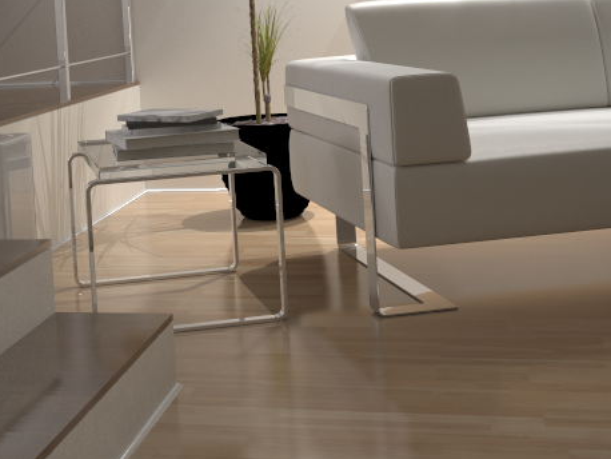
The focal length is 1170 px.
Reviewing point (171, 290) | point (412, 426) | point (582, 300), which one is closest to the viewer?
point (412, 426)

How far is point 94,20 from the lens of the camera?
4.65m

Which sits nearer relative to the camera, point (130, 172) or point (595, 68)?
point (130, 172)

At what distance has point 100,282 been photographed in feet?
10.7

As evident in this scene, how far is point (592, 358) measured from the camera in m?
2.54

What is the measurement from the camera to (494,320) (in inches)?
111

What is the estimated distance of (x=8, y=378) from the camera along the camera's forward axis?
203cm

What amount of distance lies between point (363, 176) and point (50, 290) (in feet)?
2.74

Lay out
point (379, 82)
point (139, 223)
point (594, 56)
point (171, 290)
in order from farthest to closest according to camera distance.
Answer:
point (139, 223) > point (594, 56) > point (171, 290) > point (379, 82)

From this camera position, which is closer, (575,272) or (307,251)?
(575,272)

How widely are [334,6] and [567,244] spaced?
56.9 inches

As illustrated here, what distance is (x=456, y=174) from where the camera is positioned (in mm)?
2708

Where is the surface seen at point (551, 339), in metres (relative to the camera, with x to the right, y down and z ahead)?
(0.52, 0.23, 2.67)

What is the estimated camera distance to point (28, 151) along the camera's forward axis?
2.74 meters

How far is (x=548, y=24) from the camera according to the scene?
3.41m

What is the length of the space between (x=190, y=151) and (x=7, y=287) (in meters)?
0.74

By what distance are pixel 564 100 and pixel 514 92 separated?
0.51ft

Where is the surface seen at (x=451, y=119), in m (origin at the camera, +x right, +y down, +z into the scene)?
(0.33, -0.25, 2.68)

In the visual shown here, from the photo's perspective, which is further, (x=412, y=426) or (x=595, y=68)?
(x=595, y=68)

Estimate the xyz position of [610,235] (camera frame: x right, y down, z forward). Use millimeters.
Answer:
(900, 6, 3647)

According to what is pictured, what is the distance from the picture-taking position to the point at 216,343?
2.71m

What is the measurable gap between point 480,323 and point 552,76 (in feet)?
3.06

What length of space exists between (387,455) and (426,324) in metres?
0.76
